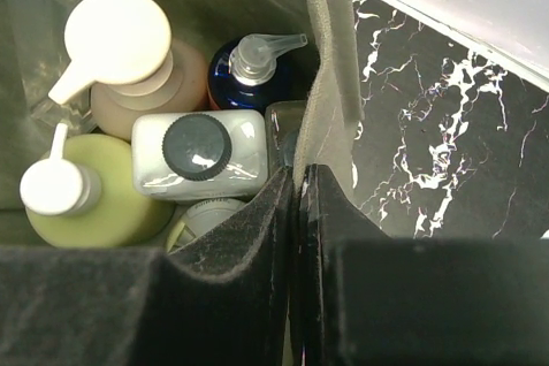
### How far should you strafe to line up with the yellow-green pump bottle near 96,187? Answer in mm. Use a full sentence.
To line the gripper up with the yellow-green pump bottle near 96,187, it needs to move 122 mm left.

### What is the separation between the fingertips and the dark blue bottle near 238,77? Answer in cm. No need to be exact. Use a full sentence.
From the end effector fingertips to the dark blue bottle near 238,77 it is 13 cm.

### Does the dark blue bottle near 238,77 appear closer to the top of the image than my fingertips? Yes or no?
Yes.

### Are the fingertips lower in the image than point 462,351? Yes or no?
No.

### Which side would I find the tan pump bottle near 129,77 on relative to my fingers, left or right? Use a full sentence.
From the hand's current position, the tan pump bottle near 129,77 is to the left.

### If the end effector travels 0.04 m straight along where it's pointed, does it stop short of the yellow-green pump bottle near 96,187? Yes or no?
Yes.

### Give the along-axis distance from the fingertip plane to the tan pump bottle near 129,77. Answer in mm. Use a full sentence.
Depth-wise, along the approach, the tan pump bottle near 129,77 lies in front of the fingers by 71 mm.

